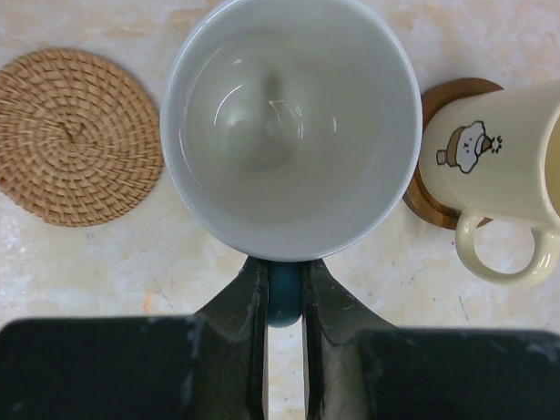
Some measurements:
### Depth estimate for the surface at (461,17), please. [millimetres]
248

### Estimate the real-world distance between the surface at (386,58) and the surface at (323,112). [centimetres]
4.4

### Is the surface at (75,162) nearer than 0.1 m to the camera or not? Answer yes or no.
No.

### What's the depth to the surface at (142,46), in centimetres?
20.9

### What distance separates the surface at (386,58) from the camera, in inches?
4.3

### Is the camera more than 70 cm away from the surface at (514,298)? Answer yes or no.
No.

